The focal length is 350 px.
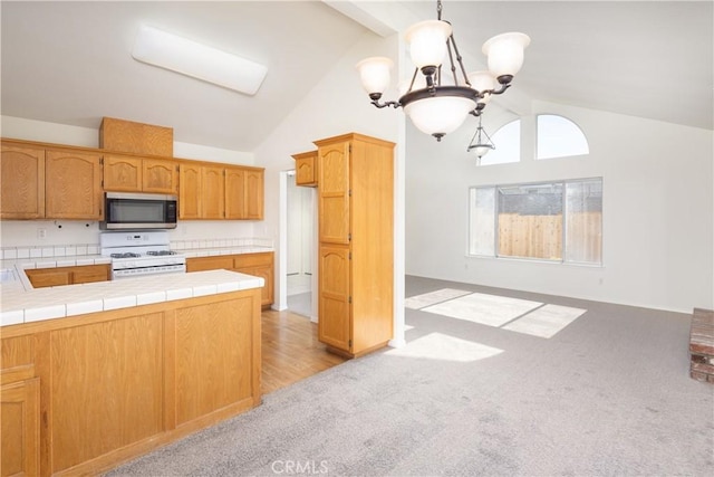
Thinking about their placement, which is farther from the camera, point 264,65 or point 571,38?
point 264,65

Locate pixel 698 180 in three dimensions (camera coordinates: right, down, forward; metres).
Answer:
(4.73, -0.80, 4.87)

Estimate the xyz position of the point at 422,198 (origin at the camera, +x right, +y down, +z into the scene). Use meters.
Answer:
(1.55, -0.95, 8.34)

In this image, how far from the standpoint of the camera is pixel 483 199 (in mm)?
7492

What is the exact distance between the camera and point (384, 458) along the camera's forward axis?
1.97 m

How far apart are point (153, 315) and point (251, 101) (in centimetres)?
347

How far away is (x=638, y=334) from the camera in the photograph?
13.5 feet

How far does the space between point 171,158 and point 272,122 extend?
147 centimetres

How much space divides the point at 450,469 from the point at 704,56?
3478mm

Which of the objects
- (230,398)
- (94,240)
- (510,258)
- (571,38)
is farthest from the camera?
(510,258)

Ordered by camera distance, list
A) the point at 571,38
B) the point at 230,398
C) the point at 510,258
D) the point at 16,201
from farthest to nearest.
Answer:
the point at 510,258 > the point at 16,201 > the point at 571,38 > the point at 230,398

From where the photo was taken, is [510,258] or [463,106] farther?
[510,258]

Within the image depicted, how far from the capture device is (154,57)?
11.7 feet

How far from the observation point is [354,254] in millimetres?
3328

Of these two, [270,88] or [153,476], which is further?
[270,88]

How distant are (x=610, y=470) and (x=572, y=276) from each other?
4.86 metres

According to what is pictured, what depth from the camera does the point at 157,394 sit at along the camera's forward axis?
204 cm

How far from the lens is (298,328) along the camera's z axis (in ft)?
14.3

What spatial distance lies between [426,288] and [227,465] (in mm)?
5464

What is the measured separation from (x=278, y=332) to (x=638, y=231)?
549 cm

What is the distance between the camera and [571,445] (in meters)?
2.08

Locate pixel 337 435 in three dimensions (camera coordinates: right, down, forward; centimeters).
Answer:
(-12, 122, 218)

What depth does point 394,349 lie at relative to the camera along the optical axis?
144 inches
